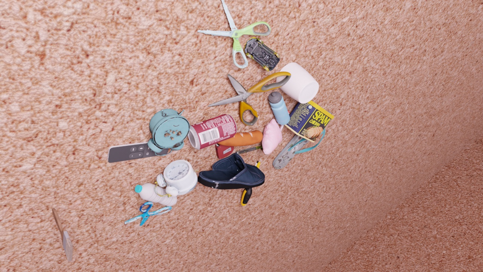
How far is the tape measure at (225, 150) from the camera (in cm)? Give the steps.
Edge pixels: (215, 149), (234, 149)
True size across the line of sight ≈ 5.2 cm
Size in pixels = 234 − 215 = 19 px
Focal length ≈ 350 px
Distance from the camera = focal length × true size ÷ size in pixels = 350 × 5.2 ÷ 19 = 95.8 cm
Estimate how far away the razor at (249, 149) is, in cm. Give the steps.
Edge pixels: (236, 153), (262, 146)
True size across the line of sight ≈ 8.0 cm
Size in pixels = √((262 − 236)² + (153 − 146)²) = 27 px
Distance from the camera = focal length × true size ÷ size in pixels = 350 × 8.0 ÷ 27 = 103.7 cm
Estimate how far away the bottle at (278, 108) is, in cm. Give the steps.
Edge pixels: (272, 92), (285, 124)
True size across the line of sight ≈ 9.8 cm
Size in pixels = √((285 − 272)² + (124 − 92)²) = 35 px
Distance from the camera = focal length × true size ÷ size in pixels = 350 × 9.8 ÷ 35 = 98.0 cm
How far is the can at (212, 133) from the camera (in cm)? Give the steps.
Edge pixels: (189, 139), (235, 123)
True size across the line of sight ≈ 12.3 cm
Size in pixels = √((235 − 189)² + (139 − 123)²) = 49 px
Distance from the camera = focal length × true size ÷ size in pixels = 350 × 12.3 ÷ 49 = 87.9 cm
